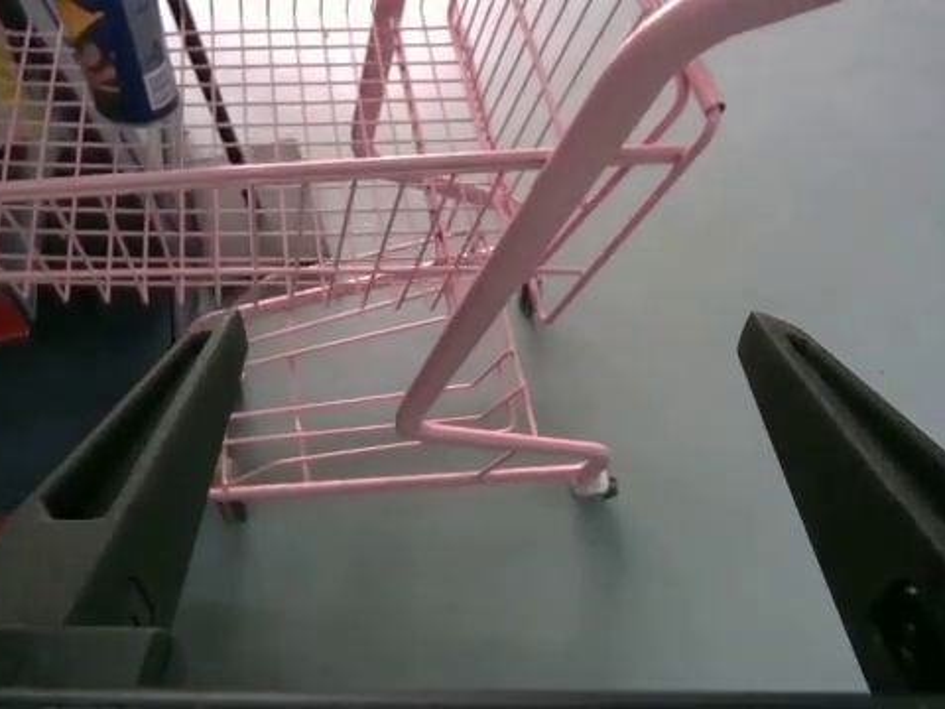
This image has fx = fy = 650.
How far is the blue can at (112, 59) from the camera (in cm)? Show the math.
True span ≈ 6.1 cm
Opposite edges: (81, 67), (166, 47)
Span in pixels = √((166 - 81)² + (67 - 47)²) = 87 px
Distance from the camera = focal length · true span / span in pixels = 650 · 6.1 / 87 = 45.6 cm
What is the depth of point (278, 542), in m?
0.953
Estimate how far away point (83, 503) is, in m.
0.082
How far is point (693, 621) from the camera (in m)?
0.940
